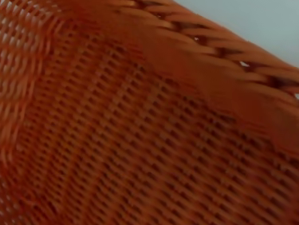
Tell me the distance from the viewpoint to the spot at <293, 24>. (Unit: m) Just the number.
0.251
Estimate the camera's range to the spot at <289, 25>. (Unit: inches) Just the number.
10.0
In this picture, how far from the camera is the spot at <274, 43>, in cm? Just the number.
25.6
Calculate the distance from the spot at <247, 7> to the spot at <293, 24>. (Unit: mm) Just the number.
29
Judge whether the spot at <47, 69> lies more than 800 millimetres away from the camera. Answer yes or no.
No
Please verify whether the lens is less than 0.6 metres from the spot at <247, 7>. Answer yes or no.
Yes
